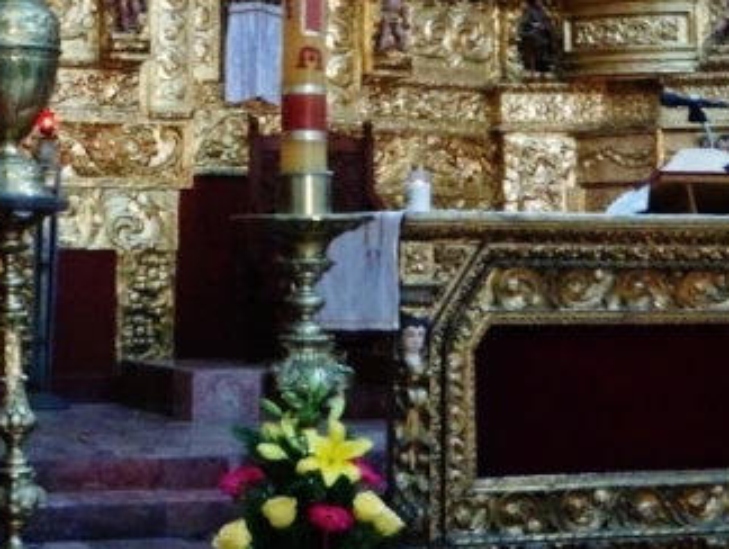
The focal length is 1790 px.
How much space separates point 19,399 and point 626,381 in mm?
1934

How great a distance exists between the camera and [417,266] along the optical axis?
4.77m

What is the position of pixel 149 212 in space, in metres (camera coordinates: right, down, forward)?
(-1.18, -0.34, 9.81)

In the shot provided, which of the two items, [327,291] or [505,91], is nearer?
[327,291]

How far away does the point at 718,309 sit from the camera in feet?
16.7

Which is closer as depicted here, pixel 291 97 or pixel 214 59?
pixel 291 97

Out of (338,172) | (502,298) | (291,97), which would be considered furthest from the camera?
(338,172)

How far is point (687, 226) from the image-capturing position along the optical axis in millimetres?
5015

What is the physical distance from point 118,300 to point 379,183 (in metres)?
1.61

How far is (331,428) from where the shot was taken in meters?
4.01

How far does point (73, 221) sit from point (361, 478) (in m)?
5.91

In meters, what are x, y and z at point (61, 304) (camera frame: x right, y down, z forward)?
(-1.60, 0.16, 9.50)

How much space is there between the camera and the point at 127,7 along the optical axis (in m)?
9.62

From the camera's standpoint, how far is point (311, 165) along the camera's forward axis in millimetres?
3723

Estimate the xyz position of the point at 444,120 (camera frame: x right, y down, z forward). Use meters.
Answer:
(0.47, -0.90, 10.38)

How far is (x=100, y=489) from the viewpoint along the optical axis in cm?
645

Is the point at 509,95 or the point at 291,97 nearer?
the point at 291,97

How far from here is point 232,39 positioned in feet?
32.6

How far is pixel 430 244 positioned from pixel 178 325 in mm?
5194

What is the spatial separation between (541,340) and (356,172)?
4.73 m

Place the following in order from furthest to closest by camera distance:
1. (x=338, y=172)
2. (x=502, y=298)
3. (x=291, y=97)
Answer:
1. (x=338, y=172)
2. (x=502, y=298)
3. (x=291, y=97)

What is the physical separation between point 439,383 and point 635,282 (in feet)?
2.15

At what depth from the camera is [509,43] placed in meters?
10.6
